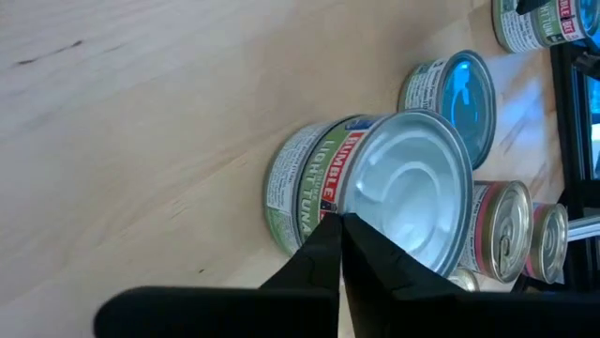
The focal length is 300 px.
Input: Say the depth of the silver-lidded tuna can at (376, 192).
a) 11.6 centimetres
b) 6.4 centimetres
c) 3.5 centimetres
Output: a
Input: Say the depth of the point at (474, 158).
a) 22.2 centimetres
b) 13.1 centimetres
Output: a
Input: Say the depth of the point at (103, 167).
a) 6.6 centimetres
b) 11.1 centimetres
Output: b
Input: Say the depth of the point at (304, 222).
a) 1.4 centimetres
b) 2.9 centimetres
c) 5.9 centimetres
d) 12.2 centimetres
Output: d
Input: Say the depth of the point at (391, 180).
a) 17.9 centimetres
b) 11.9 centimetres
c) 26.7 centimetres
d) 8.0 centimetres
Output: b
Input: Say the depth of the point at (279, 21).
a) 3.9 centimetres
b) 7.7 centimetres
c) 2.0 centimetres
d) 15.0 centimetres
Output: d
